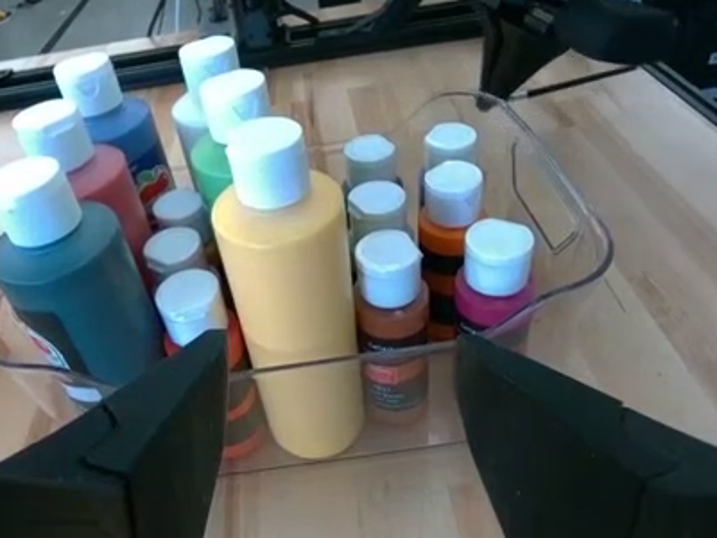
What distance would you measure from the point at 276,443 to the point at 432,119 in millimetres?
348

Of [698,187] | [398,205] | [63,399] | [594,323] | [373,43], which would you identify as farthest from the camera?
[373,43]

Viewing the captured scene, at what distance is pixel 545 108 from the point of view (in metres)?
0.53

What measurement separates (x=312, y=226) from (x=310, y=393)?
7.8 cm

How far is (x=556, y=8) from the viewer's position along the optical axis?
381 millimetres

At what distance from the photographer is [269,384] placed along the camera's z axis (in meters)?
0.23

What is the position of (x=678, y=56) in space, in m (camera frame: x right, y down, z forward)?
(0.376, -0.252, 0.725)

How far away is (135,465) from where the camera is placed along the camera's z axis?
6.0cm

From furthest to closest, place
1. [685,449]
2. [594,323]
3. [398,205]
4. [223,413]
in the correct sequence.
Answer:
[594,323] > [398,205] > [223,413] > [685,449]

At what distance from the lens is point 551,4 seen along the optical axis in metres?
0.38

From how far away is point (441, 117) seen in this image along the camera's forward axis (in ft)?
1.73

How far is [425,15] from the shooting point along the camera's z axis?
27.11 inches

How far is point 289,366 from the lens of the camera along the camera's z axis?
223 millimetres

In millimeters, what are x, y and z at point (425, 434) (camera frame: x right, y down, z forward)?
(31, 78, 281)

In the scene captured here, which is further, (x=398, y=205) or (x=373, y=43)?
(x=373, y=43)

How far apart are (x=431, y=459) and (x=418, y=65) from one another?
0.46 metres

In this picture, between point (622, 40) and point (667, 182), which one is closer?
point (622, 40)

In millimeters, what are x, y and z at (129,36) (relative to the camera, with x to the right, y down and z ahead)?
(-1314, -1336, 3167)

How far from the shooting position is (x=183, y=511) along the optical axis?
0.253 feet

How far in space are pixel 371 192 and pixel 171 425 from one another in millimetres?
213

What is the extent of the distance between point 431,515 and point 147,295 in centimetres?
15.8

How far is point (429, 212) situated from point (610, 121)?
29.7cm
